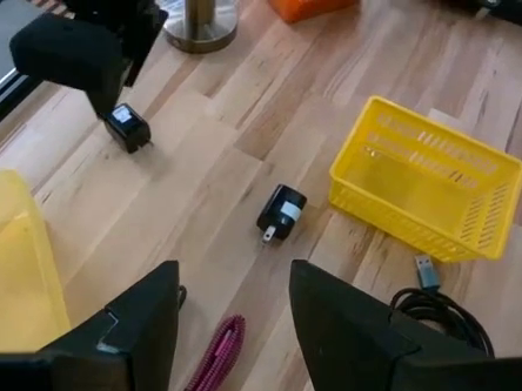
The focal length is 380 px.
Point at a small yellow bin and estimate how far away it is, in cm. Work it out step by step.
Position in the image: (428, 176)
Endpoints: (403, 241), (453, 129)
Size in the image = sqrt((453 - 403)**2 + (241 - 129)**2) = 123 px
Physical size ~ 12.1 cm
Depth = focal length * physical size / size in the image = 380 * 12.1 / 123 = 37.4 cm
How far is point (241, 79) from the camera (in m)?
0.467
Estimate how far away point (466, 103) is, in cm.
46.3
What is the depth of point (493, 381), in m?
0.041
